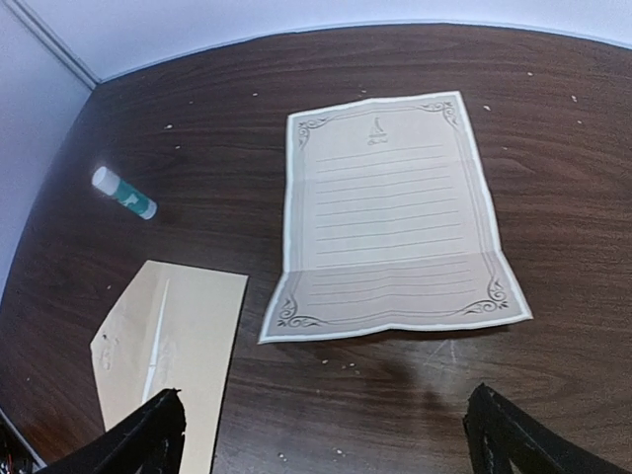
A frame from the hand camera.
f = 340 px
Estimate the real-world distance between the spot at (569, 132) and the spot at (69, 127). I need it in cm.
The distance is about 93.7 centimeters.

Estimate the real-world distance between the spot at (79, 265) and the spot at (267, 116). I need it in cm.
The distance is about 33.0 centimeters.

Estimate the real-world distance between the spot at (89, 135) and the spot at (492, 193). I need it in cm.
The distance is about 66.0 centimeters.

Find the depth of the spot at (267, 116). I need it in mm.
Looks like 380 millimeters.

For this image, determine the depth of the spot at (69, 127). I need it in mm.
Roughly 617 millimeters.

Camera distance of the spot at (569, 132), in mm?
268 millimeters.

